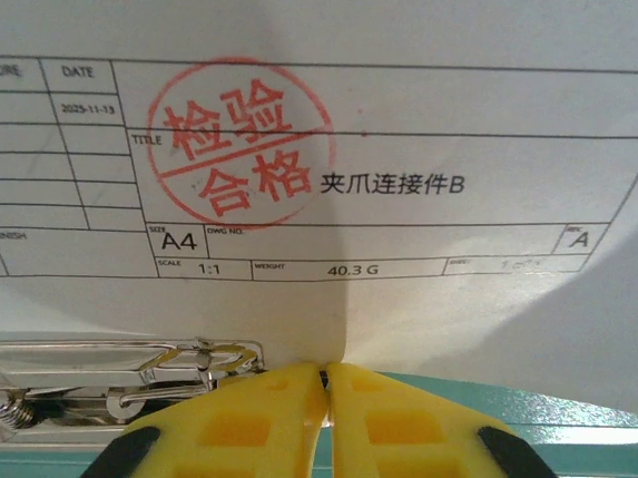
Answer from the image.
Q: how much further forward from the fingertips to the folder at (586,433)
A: 0.009m.
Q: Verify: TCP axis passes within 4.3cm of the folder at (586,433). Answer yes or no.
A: No.
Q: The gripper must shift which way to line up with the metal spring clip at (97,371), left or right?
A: Left.
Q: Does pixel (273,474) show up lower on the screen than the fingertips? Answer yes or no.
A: Yes.
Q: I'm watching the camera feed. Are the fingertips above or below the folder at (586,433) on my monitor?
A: Above.
